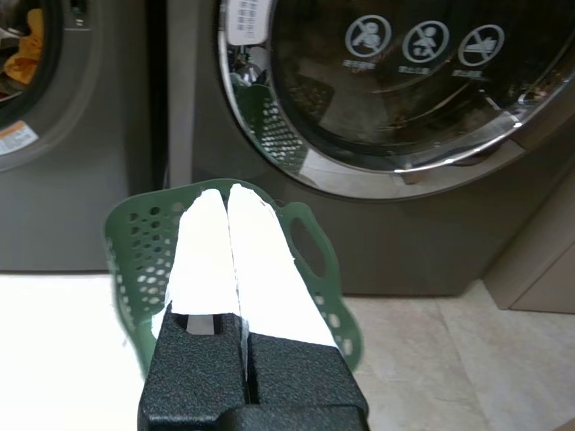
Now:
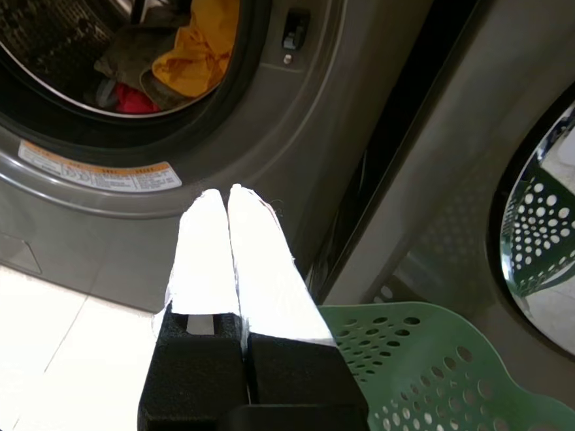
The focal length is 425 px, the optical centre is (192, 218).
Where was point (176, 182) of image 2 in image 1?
[33, 137]
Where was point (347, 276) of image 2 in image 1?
[174, 183]
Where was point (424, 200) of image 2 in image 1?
[189, 99]
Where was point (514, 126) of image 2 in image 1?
[205, 31]
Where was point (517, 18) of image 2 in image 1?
out of view
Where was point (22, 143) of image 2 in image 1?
out of view
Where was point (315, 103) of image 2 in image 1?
[100, 45]
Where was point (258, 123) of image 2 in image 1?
[75, 72]
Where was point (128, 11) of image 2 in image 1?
out of view
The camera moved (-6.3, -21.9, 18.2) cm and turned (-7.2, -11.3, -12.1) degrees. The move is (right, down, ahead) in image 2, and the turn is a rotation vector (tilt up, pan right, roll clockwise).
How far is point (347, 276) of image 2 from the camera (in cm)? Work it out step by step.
Same point in image 1: (174, 183)
Lens distortion: small
Corrected for the turn = (174, 183) rotated by (7.2, 11.3, 12.1) degrees = (272, 134)
Shift in y = 134 - 276 = -142 px
Pixels from centre = 134 - 218 = -84 px
Depth = (focal length · move down - pixels from centre · move ahead) / shift = (425 · (-21.9) - (-84) · 18.2) / (-142) = (-9307.5 - (-1528.8)) / (-142) = -7778.7 / (-142) = 54.8 cm
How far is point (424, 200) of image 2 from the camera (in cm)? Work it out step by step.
Same point in image 1: (189, 99)
Lens distortion: small
Corrected for the turn = (189, 99) rotated by (7.2, 11.3, 12.1) degrees = (308, 47)
Shift in y = 47 - 200 = -153 px
Pixels from centre = 47 - 218 = -171 px
Depth = (focal length · move down - pixels from centre · move ahead) / shift = (425 · (-21.9) - (-171) · 18.2) / (-153) = (-9307.5 - (-3112.2)) / (-153) = -6195.3 / (-153) = 40.5 cm
